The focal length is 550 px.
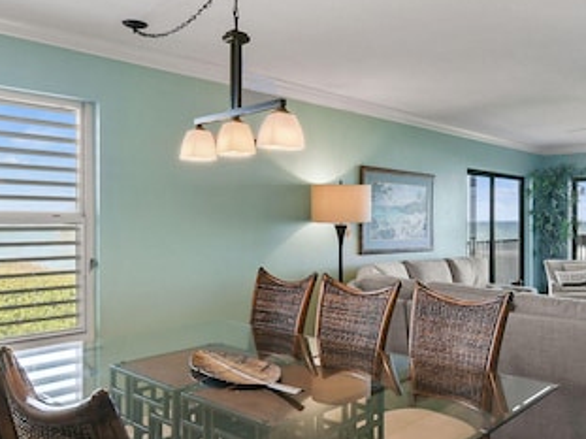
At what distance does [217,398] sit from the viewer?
196 centimetres

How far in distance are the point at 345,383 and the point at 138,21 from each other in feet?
7.43

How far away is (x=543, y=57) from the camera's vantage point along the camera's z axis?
3427 millimetres

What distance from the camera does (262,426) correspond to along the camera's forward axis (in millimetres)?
1744

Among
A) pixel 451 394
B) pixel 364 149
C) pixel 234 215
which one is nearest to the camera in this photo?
pixel 451 394

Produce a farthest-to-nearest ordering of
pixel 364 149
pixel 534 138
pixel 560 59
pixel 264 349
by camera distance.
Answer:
pixel 534 138 → pixel 364 149 → pixel 560 59 → pixel 264 349

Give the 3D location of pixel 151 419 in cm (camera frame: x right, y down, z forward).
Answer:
(-47, 69, 200)

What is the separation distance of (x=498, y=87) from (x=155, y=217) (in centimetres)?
282

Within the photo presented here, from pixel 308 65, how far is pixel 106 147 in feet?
4.71

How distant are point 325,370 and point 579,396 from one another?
1.36m

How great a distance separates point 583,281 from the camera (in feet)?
19.1

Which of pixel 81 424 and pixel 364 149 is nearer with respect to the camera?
pixel 81 424

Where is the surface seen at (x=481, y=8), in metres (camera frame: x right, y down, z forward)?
(0.98, -1.10, 2.71)

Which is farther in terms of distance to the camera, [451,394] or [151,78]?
[151,78]

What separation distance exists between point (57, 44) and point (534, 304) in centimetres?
308

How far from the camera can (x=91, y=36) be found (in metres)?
3.50

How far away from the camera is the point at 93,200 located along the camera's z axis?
3.62m

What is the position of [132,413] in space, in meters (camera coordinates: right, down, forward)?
(-0.57, 0.71, 2.15)

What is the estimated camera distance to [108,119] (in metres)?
3.63

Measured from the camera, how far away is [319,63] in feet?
12.7

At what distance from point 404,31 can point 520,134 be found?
4127 mm

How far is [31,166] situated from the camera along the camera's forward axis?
11.3 feet

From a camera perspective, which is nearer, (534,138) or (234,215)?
(234,215)
